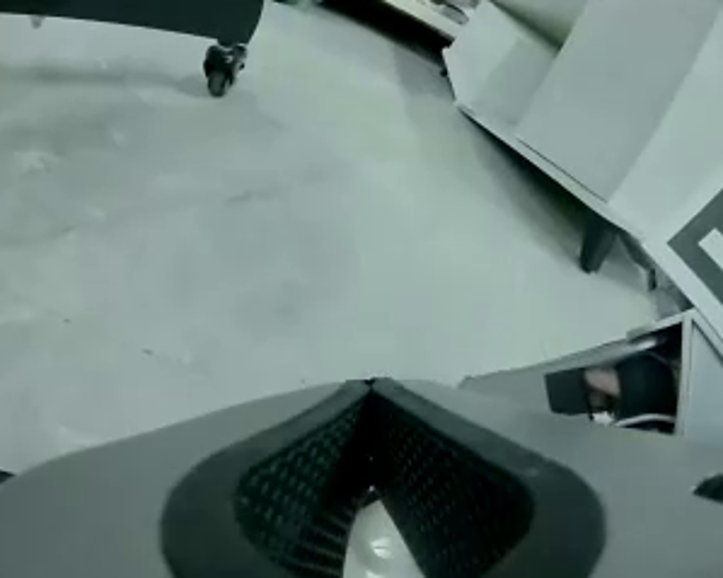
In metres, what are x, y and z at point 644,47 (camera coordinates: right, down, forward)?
(0.418, -0.330, 0.372)

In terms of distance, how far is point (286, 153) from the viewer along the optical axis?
0.334 metres

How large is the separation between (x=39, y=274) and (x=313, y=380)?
0.155 meters

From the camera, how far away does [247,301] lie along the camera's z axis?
21.4 cm

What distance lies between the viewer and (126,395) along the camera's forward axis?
5.98 inches

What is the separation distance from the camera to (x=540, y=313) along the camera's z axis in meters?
0.354

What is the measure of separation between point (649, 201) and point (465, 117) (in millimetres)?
521

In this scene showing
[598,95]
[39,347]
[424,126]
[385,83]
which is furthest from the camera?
[385,83]

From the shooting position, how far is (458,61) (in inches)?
37.73

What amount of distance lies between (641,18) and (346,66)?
21.84 inches

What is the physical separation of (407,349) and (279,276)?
0.318ft

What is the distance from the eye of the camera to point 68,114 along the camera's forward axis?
22.7 centimetres

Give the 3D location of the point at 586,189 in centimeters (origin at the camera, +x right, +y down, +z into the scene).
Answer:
(31.2, -12.6, 44.3)

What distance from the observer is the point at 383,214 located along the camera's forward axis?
13.37 inches

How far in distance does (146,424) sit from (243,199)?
173mm

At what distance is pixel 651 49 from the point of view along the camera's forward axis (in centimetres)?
36.1

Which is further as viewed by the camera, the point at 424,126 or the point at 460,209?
the point at 424,126

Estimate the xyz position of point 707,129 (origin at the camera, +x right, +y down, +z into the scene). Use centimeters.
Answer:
(48.4, -19.4, 35.7)

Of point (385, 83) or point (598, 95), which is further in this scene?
point (385, 83)

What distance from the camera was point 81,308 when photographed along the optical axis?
16.1 centimetres

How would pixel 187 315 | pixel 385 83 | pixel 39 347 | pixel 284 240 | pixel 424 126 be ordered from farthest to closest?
pixel 385 83 → pixel 424 126 → pixel 284 240 → pixel 187 315 → pixel 39 347

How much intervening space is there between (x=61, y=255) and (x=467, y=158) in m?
0.582

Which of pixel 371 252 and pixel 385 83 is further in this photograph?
pixel 385 83
